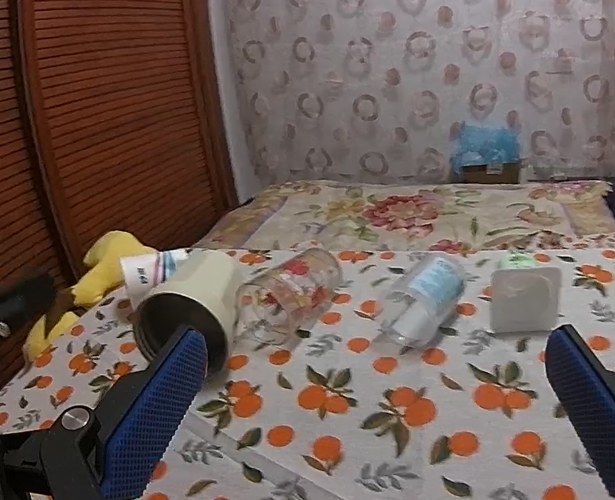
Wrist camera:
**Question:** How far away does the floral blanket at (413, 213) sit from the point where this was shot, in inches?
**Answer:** 52.0 inches.

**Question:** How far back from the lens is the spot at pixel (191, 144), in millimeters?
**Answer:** 1399 millimeters.

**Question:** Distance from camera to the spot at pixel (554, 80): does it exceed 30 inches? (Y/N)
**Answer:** Y.

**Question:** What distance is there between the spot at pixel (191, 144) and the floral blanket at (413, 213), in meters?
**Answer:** 0.809 meters.

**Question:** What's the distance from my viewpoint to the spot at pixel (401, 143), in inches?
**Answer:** 85.2 inches.

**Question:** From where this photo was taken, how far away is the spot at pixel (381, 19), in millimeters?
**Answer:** 1904 millimeters.

